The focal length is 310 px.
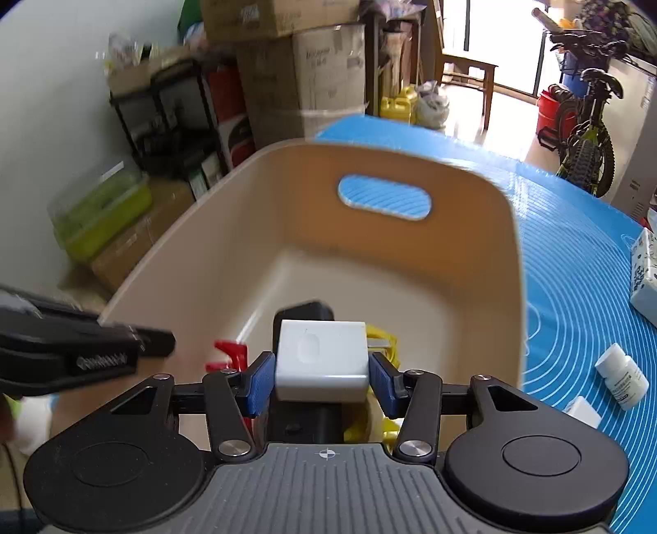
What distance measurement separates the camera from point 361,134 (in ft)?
1.62

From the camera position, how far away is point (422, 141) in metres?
0.47

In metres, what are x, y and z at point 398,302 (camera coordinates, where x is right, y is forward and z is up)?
(0.063, 0.276, -0.010)

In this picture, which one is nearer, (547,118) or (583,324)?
(583,324)

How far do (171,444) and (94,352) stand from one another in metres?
0.09

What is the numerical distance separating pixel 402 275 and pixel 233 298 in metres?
0.16

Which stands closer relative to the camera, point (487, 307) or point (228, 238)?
point (487, 307)

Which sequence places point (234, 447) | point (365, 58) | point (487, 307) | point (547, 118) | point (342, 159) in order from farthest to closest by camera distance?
point (547, 118) > point (365, 58) > point (342, 159) > point (487, 307) > point (234, 447)

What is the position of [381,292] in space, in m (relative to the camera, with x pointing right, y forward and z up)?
(0.048, 0.283, -0.002)

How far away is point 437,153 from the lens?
442 mm

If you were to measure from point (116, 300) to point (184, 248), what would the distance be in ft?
0.20

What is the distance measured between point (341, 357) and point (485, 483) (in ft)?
0.29

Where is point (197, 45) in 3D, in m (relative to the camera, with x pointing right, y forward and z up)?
(-0.439, 0.711, 0.818)

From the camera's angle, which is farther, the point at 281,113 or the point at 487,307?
the point at 281,113

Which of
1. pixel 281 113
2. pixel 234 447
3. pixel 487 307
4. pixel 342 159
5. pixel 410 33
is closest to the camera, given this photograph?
pixel 234 447

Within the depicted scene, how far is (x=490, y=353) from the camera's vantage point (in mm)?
156

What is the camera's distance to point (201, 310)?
0.725 feet

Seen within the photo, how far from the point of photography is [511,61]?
1.88 metres

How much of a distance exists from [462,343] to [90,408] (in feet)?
0.86

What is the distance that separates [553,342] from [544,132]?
0.90 m

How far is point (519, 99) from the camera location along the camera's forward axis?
2.03m

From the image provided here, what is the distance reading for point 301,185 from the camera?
0.27 meters

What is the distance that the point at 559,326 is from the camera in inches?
9.66
